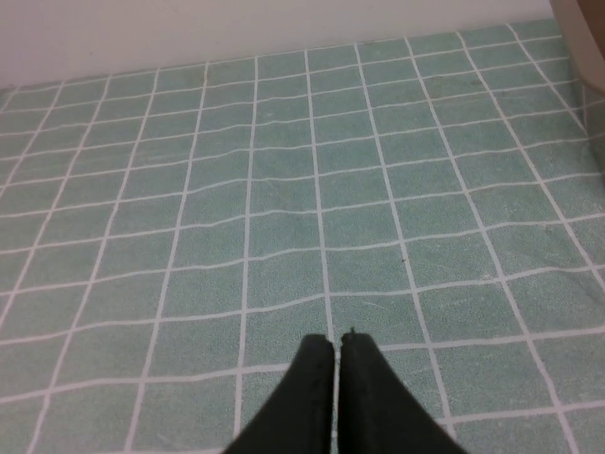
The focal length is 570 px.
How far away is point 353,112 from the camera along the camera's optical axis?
1.511ft

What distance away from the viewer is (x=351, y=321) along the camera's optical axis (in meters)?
0.295

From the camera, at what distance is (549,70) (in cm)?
48.1

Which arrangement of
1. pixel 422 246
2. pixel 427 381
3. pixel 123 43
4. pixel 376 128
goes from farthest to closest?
pixel 123 43 → pixel 376 128 → pixel 422 246 → pixel 427 381

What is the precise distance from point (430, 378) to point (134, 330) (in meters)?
0.155

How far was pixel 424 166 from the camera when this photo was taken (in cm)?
39.5

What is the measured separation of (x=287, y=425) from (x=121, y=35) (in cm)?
52.6

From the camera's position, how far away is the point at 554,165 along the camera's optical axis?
1.254 ft

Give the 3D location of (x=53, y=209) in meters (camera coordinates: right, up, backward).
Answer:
(-0.169, 0.012, -0.395)

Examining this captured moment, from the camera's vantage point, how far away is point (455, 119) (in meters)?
0.439

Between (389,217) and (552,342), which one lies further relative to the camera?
(389,217)

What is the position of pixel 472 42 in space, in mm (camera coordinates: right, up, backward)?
(161, 174, -537)

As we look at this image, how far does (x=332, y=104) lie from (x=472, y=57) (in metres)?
0.147

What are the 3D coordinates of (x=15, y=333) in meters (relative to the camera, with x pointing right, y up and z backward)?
(-0.153, -0.057, -0.312)

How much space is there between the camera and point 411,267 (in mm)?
320

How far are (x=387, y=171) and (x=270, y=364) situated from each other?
17.4 cm

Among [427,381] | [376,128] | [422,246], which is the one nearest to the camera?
[427,381]

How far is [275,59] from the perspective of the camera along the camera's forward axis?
0.543 m

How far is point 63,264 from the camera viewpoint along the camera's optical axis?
1.153 feet

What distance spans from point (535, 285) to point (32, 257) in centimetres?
29.7

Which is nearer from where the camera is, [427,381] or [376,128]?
[427,381]

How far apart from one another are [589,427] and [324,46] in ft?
1.374
